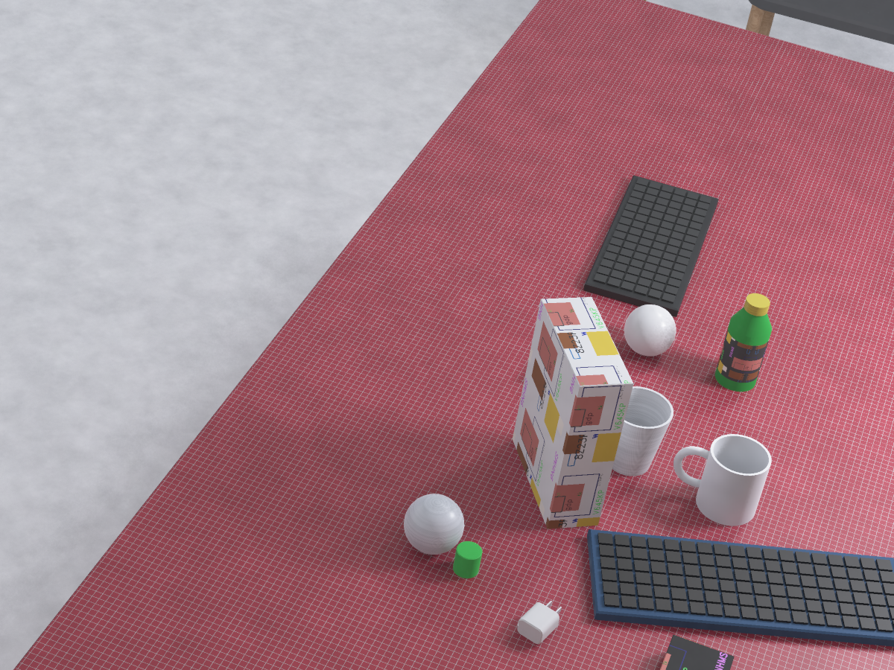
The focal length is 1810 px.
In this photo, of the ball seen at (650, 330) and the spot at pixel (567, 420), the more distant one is the ball seen at (650, 330).
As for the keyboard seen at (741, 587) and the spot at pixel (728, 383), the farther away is the spot at pixel (728, 383).
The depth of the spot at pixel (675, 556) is 6.6 feet.
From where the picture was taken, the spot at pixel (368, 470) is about 6.9 feet away.
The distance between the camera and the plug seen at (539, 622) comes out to 6.3 feet.
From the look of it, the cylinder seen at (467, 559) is 6.4 feet from the camera.
